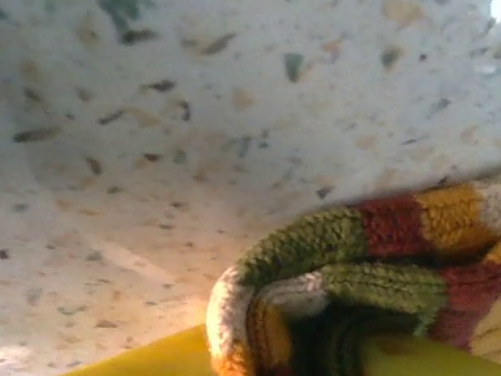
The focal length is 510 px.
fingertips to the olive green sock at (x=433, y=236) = 3 cm
